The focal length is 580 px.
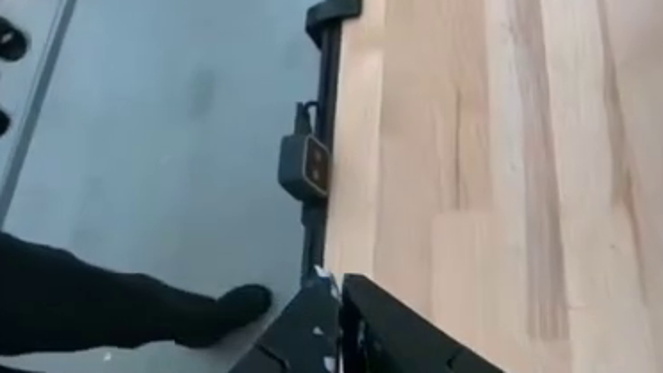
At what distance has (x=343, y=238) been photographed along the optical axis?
1.626 ft

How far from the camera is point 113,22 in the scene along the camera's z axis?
93.03 inches

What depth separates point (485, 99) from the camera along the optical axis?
500 mm

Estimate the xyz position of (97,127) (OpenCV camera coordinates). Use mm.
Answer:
(-887, -222, 2106)

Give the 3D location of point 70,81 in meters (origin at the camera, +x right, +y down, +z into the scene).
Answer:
(-1.085, -0.437, 2.304)

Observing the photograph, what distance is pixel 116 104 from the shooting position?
212.1cm

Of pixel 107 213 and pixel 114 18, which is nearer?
pixel 107 213

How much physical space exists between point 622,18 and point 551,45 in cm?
5.4

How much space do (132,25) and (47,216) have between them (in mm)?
850

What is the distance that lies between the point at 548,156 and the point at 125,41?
214.1 cm

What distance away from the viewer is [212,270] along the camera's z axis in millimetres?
1638

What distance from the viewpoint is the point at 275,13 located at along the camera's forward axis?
6.560 feet

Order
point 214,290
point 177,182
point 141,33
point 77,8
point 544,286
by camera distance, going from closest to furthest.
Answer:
point 544,286, point 214,290, point 177,182, point 141,33, point 77,8

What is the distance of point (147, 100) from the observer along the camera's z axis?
206.3 cm

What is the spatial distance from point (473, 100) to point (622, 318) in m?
0.21

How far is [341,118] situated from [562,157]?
19.6 cm

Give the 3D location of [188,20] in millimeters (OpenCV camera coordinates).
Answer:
(-551, -633, 2169)

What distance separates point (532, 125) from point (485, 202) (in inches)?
2.86

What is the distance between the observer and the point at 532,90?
1.598ft

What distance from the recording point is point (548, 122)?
0.47m

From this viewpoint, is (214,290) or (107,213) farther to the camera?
(107,213)

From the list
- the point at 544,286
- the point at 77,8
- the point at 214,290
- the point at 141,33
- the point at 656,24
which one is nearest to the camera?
the point at 544,286

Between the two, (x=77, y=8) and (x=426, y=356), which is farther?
(x=77, y=8)
